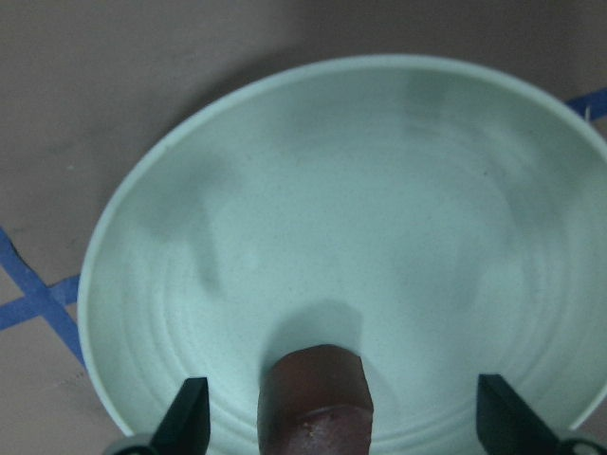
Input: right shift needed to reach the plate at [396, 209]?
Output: Yes.
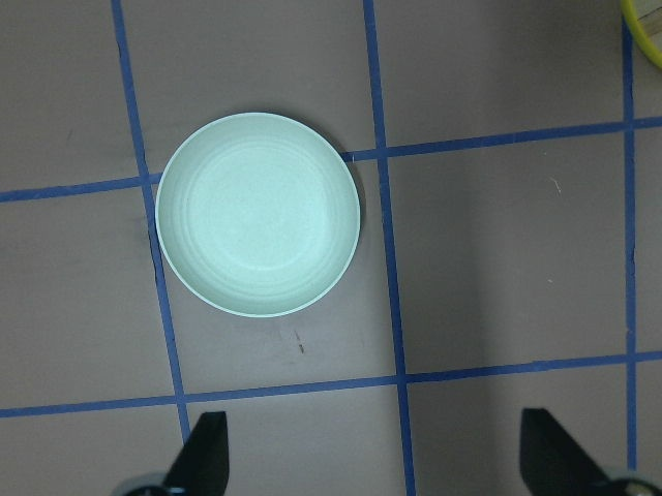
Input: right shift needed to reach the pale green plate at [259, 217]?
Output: No.
